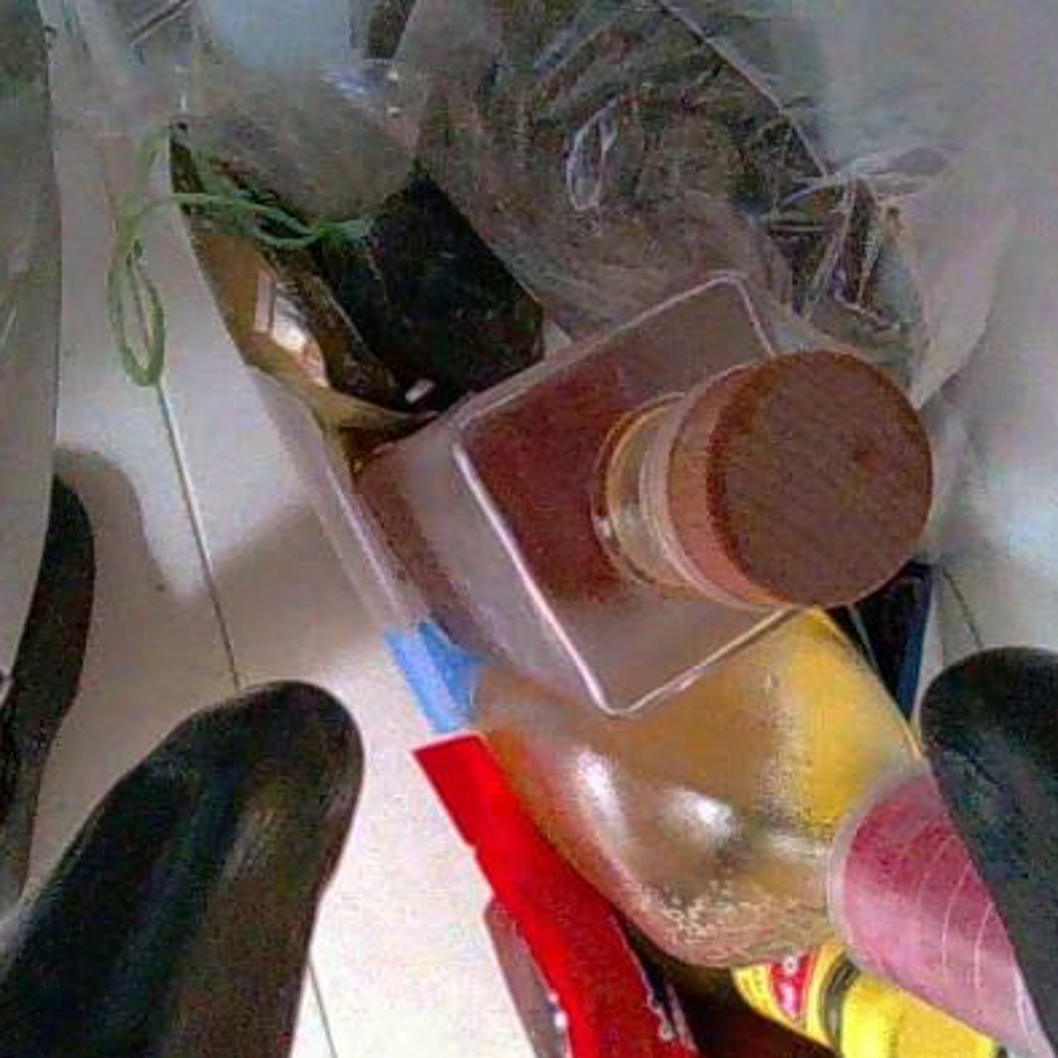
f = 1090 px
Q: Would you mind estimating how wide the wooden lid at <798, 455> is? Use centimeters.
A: about 2.9 cm
